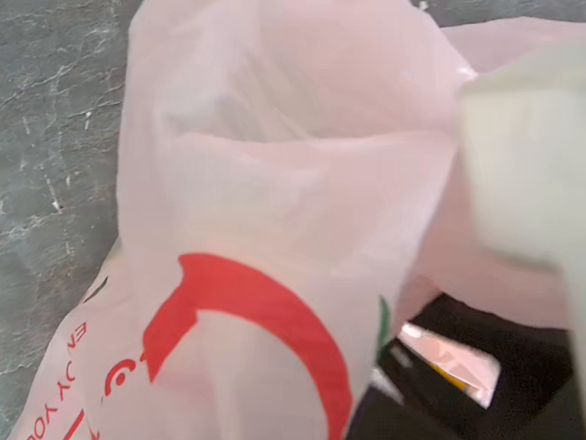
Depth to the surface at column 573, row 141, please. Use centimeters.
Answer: 6.5
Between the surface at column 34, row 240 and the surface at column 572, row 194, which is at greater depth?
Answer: surface at column 34, row 240
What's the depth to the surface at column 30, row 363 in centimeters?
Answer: 23.4
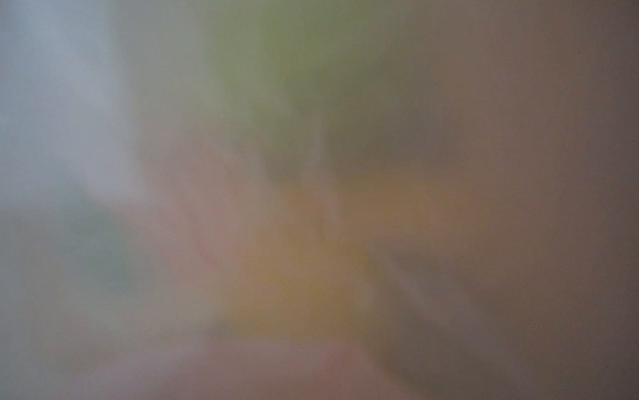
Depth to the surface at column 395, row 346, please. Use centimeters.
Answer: 4.5
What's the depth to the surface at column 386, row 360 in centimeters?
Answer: 4.4
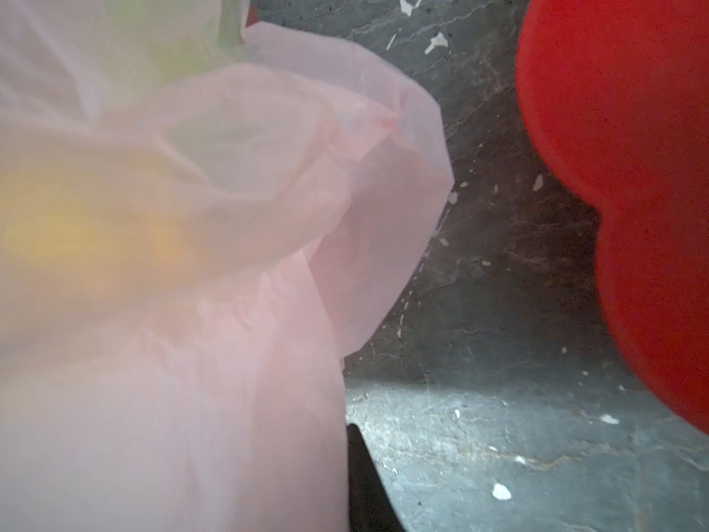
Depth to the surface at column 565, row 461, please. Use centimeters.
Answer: 14.2
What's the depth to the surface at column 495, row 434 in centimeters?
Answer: 14.7
